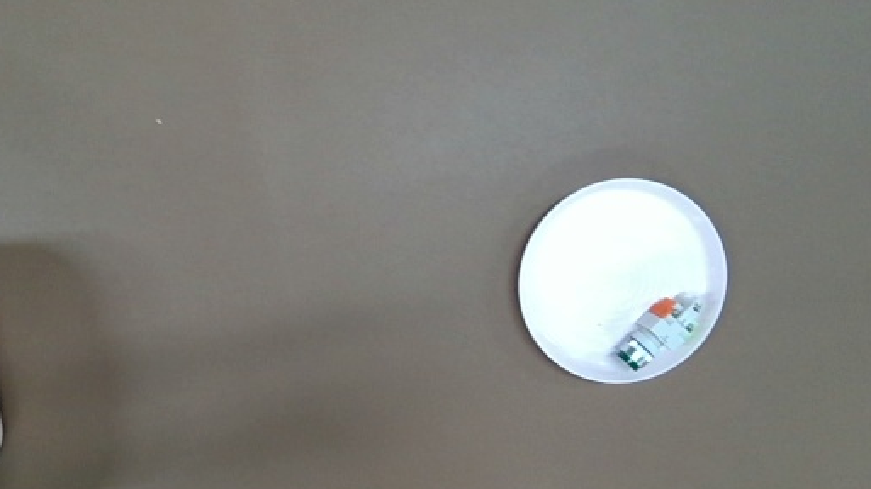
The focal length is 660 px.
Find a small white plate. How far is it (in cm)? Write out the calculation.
Position in the image: (623, 245)
Edge pixels: (518, 281), (725, 281)
Span in pixels = 725 - 518 = 207 px
Physical span: about 18.6 cm
Depth = focal length * physical span / span in pixels = 660 * 18.6 / 207 = 59.3 cm
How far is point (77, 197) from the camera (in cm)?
61.2
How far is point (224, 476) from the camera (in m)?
0.651
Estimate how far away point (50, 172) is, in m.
0.609
